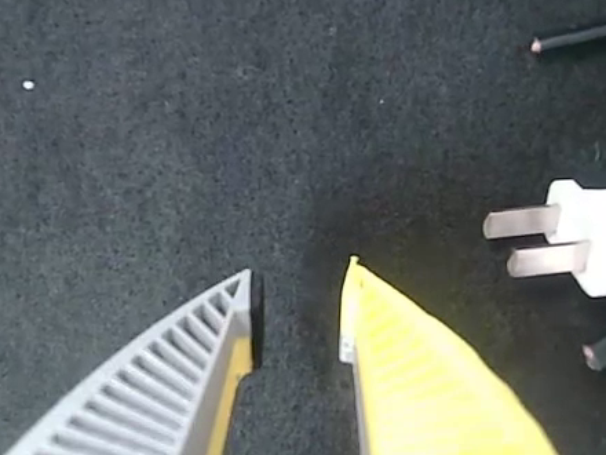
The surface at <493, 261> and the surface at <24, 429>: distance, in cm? About 11.8 cm.
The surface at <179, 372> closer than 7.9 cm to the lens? No.
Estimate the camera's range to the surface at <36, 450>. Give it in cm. About 8.3 cm.
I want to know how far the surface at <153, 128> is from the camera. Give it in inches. About 5.5 in.
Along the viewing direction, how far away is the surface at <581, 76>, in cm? About 13.0 cm.
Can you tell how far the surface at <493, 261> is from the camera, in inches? About 5.4 in.
